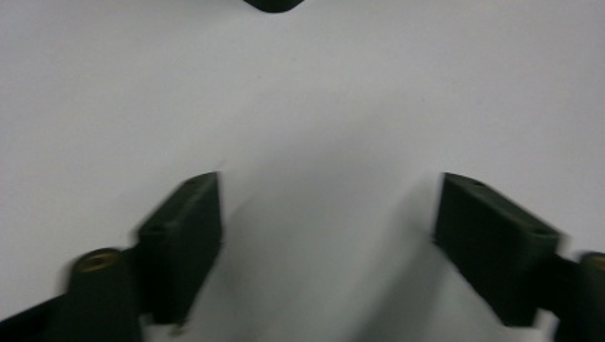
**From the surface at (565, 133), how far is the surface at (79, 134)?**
Roughly 205 millimeters.

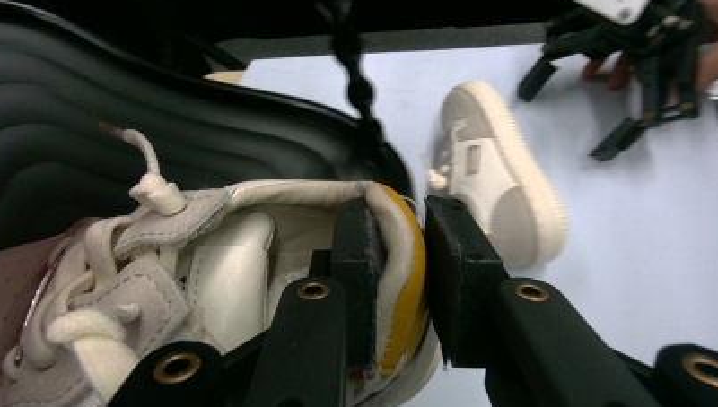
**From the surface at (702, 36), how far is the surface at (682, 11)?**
Roughly 32 millimeters.

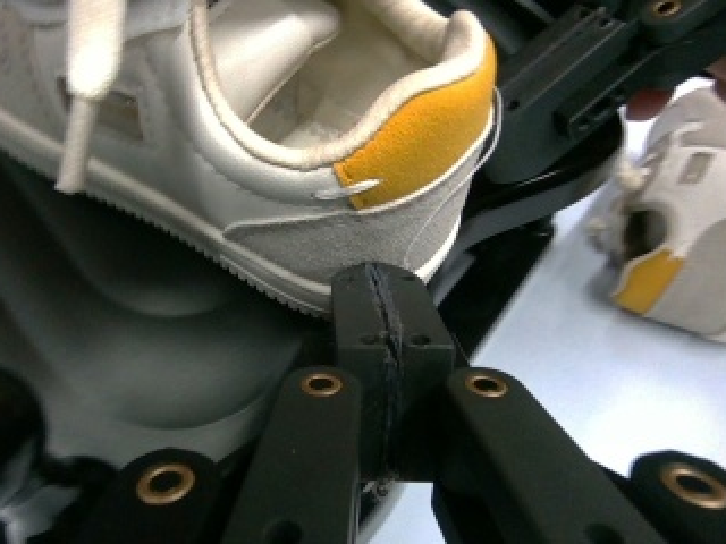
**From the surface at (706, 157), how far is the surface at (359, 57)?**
Roughly 217 millimeters.

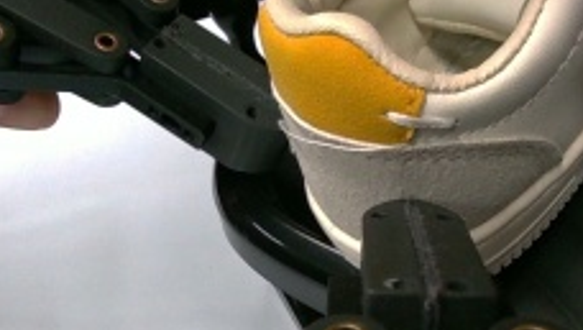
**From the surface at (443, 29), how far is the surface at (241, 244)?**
Roughly 86 millimeters.

